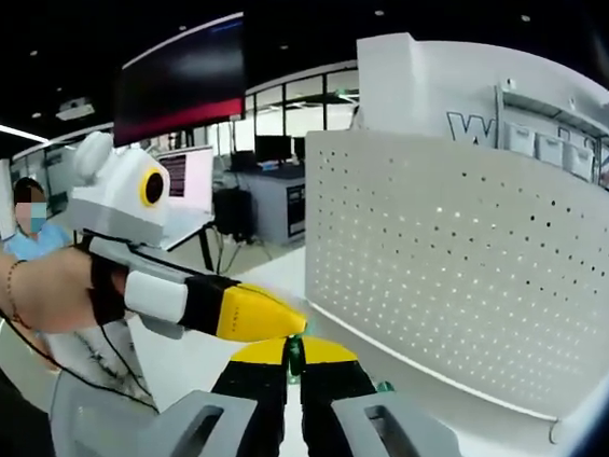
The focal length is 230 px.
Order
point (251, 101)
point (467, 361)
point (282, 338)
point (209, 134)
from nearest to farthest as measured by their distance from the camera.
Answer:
point (282, 338) < point (467, 361) < point (251, 101) < point (209, 134)

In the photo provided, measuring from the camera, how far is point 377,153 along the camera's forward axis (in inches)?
11.83

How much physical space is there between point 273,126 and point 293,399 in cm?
512.0

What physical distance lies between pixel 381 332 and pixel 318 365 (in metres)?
0.356

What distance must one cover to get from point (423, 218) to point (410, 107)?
248.4 centimetres

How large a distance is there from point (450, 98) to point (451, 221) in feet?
8.623

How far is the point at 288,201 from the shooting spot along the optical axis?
7.800 feet

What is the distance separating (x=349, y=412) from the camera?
0.047 metres

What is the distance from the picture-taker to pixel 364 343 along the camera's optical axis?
397 mm

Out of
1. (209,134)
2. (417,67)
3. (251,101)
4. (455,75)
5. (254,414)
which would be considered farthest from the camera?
(209,134)

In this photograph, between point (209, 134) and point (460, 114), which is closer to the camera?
point (460, 114)

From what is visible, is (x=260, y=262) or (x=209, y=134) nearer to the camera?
(x=260, y=262)

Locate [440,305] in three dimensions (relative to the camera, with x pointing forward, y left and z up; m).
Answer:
(0.281, -0.203, -0.113)

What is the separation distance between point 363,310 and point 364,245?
131 mm

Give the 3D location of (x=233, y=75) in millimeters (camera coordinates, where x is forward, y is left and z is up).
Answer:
(480, 181, 402)

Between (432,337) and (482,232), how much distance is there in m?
0.189

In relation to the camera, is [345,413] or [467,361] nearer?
[345,413]

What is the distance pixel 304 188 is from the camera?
2499 millimetres

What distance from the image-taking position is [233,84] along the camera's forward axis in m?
0.489

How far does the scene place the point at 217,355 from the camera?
357mm

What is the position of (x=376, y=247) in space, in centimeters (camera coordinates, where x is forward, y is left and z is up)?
(34.4, -11.3, -2.9)

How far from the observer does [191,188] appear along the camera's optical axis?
0.718m

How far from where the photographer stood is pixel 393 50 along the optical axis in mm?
1921
